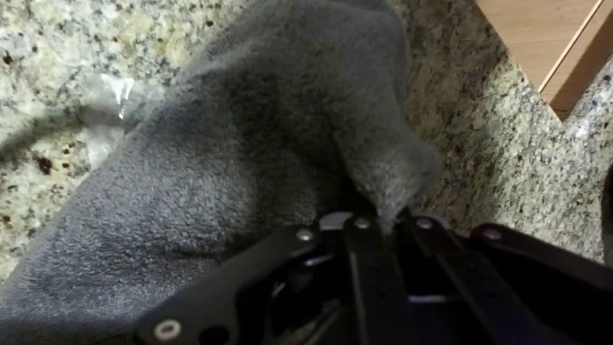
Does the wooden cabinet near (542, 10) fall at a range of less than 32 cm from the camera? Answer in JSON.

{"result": false}

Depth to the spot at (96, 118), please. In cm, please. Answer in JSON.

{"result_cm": 26.5}

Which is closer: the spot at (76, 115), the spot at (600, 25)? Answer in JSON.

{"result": "spot at (76, 115)"}

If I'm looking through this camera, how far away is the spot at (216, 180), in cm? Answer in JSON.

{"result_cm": 15.8}

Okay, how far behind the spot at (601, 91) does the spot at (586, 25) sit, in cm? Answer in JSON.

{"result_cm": 9.3}

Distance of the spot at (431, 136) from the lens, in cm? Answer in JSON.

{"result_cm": 39.8}

